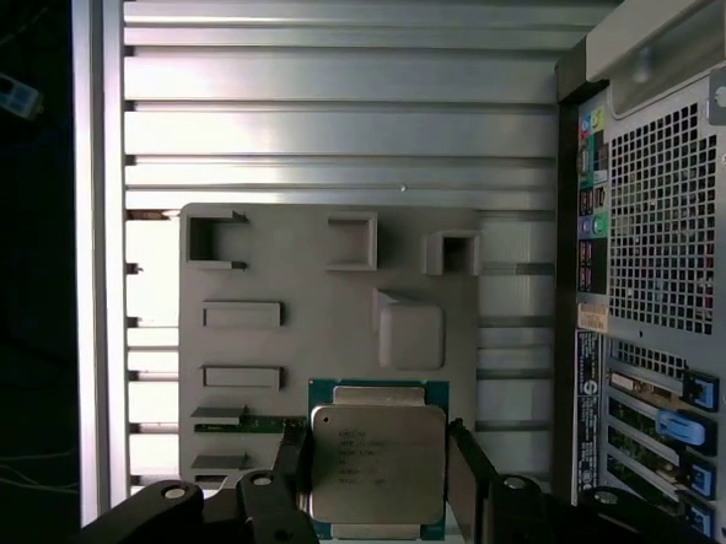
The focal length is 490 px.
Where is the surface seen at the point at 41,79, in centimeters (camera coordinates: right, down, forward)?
(-77.5, -46.5, 114.6)

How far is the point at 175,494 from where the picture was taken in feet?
0.324

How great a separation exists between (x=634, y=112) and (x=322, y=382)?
0.810ft

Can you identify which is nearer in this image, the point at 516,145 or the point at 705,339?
the point at 705,339

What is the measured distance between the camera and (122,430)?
1.160 feet

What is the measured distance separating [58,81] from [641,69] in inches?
51.00

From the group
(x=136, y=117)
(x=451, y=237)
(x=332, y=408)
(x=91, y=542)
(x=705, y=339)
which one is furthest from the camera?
(x=136, y=117)

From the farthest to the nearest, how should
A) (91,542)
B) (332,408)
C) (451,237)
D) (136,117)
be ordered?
1. (136,117)
2. (451,237)
3. (332,408)
4. (91,542)

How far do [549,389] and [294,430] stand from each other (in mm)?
275

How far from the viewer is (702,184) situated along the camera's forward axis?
23.3 centimetres

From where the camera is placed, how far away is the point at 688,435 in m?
0.231

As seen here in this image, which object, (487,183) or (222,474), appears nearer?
(222,474)

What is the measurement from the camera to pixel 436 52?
35.8 centimetres

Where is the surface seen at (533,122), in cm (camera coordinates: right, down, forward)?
(12.6, -11.0, 36.2)

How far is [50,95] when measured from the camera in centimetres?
114.8

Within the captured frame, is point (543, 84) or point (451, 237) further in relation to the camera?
point (543, 84)

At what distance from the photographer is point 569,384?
1.150ft

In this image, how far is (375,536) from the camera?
152 millimetres

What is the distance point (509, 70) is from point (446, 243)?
13.9 cm

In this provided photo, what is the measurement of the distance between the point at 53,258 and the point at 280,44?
41.99 inches

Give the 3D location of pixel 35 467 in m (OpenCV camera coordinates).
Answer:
(-0.817, 0.487, 1.172)

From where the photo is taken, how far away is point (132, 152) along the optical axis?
0.350 meters

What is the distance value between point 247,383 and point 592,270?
9.82 inches
